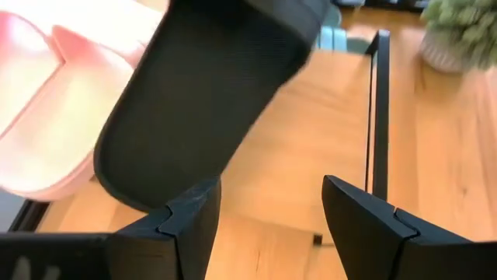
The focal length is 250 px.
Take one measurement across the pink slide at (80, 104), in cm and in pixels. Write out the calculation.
True span ≈ 14.1 cm
Edge pixels: (80, 23), (80, 186)
Apparent span = 186 − 23 = 163 px
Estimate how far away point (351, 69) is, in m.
0.27
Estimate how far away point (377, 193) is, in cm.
18.7
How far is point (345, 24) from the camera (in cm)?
48.5
